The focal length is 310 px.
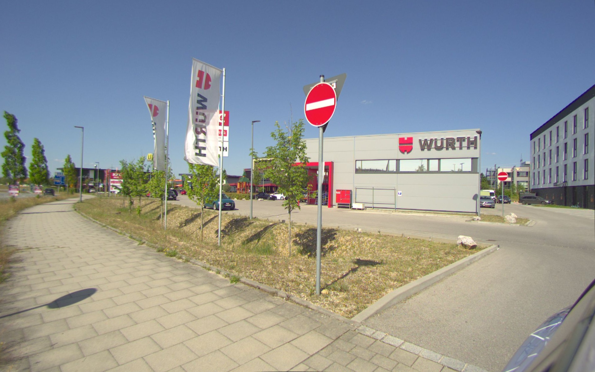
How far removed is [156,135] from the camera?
17819mm

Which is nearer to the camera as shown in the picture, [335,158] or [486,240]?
[486,240]

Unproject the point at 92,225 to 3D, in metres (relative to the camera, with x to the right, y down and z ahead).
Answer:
(-7.23, 1.49, 11.05)

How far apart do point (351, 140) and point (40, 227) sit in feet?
79.0

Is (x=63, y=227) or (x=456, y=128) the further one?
(x=456, y=128)

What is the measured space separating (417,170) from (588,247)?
55.2 ft

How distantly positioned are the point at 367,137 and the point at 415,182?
19.3 ft

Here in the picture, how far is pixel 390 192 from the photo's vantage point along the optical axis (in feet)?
90.4

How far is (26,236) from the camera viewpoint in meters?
8.83

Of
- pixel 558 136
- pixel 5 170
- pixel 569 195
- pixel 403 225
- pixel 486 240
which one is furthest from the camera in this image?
pixel 558 136

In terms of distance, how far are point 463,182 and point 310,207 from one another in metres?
13.0

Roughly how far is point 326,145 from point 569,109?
41657mm

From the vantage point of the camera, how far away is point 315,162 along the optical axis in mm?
30352

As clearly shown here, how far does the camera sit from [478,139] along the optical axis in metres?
24.5

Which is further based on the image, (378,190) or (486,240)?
(378,190)

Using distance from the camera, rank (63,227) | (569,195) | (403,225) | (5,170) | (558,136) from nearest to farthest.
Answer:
(63,227), (403,225), (5,170), (569,195), (558,136)

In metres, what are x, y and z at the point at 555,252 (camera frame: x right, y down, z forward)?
(7.60, 1.96, 8.94)

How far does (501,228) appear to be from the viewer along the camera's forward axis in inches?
600

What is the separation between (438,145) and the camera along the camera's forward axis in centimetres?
2574

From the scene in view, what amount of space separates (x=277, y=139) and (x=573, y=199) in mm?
52760

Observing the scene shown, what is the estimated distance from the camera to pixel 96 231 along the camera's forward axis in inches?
376

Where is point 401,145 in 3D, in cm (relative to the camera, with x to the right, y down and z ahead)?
(948, -314, 2706)

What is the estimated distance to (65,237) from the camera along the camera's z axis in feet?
27.7
